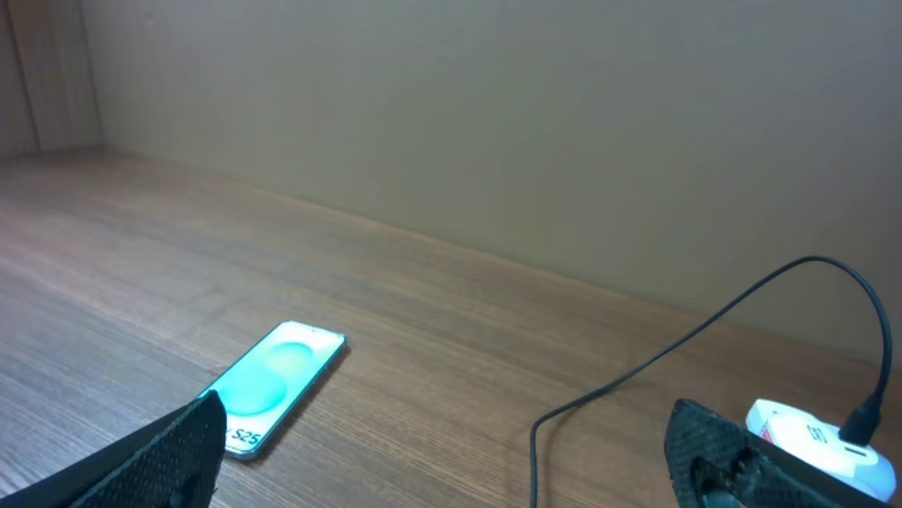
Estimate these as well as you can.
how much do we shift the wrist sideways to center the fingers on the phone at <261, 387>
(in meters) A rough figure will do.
Around 0.14m left.
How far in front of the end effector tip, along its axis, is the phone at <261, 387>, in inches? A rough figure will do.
Estimated 8in.
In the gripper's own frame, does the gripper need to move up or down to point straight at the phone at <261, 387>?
The gripper should go down.
